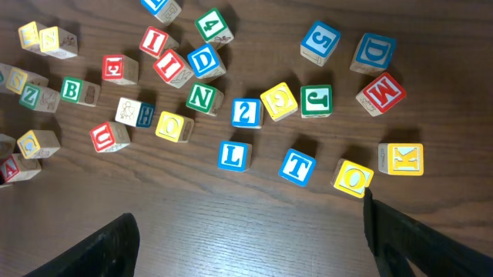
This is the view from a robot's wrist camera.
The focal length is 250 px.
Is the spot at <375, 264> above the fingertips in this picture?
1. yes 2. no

2. no

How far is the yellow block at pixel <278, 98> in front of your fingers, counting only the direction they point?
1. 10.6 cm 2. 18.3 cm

2. 18.3 cm

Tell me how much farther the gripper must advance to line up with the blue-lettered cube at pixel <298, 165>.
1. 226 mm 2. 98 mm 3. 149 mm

3. 149 mm

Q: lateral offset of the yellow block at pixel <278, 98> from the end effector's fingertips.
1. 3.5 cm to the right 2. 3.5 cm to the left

1. 3.5 cm to the right

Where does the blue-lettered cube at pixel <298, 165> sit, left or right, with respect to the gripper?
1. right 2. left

1. right

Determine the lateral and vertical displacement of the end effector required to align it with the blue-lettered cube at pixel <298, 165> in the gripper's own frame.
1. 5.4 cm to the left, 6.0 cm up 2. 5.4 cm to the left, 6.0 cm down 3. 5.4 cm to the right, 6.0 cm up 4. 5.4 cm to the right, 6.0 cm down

4. 5.4 cm to the right, 6.0 cm down

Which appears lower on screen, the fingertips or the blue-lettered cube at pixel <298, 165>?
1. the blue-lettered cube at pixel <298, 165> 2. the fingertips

2. the fingertips

